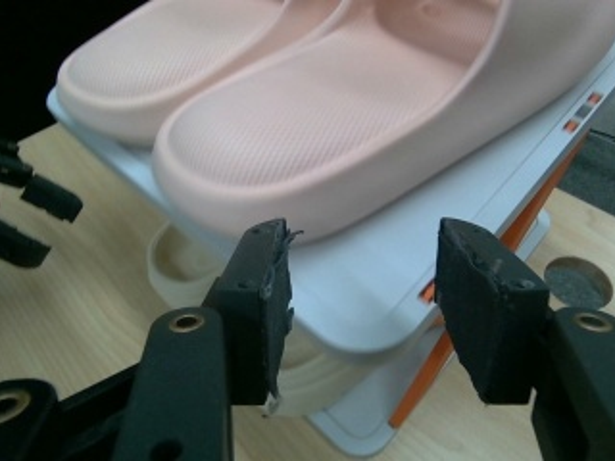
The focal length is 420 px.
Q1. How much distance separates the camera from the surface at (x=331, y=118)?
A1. Approximately 158 mm.

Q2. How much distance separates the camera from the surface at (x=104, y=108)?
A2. Approximately 185 mm.

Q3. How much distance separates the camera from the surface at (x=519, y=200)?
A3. Approximately 154 mm.

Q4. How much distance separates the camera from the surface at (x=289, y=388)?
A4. Approximately 239 mm.

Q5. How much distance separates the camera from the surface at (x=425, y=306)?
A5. Approximately 132 mm.

